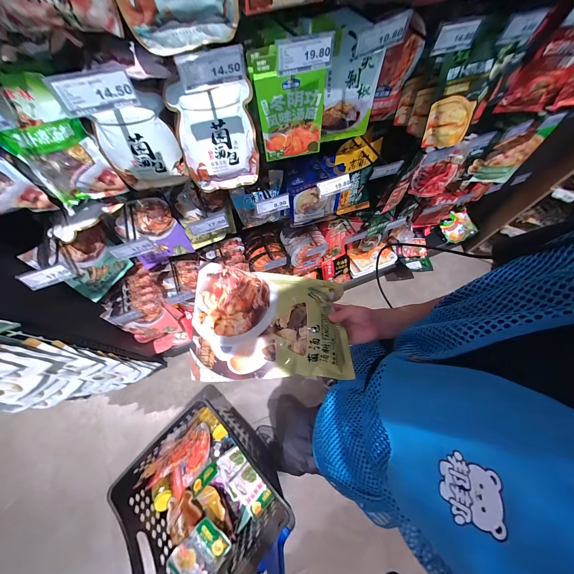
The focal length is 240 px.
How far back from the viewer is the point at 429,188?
1.076 meters

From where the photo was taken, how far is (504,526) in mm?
181

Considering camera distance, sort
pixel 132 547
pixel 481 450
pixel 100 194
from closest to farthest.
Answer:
pixel 481 450 → pixel 100 194 → pixel 132 547

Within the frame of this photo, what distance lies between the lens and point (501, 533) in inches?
7.15

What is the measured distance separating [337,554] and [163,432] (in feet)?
3.220

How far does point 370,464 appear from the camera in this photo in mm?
397

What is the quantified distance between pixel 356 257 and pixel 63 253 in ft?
4.229

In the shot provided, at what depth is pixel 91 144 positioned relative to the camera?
0.530 metres

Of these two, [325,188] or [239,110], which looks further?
[325,188]

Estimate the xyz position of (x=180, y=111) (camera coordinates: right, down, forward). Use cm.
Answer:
(-21.0, -34.5, 47.7)

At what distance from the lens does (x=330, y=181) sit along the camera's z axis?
69.7cm

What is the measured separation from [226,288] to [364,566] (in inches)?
56.89

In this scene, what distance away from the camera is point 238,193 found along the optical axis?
2.673 feet

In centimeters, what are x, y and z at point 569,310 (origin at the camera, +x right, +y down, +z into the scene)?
(22.7, 1.9, 19.5)

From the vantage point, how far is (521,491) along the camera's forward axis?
0.174 meters

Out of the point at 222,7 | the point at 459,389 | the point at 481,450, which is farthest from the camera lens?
the point at 222,7

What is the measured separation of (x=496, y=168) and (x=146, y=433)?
220.2 cm

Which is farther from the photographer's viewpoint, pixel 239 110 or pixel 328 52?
pixel 239 110

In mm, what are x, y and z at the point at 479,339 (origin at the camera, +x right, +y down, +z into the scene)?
(196, 54, 246)

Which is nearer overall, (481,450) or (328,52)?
(481,450)

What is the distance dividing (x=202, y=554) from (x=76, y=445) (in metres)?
0.996

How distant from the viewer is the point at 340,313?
0.449 m

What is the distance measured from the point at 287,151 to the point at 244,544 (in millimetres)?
1143
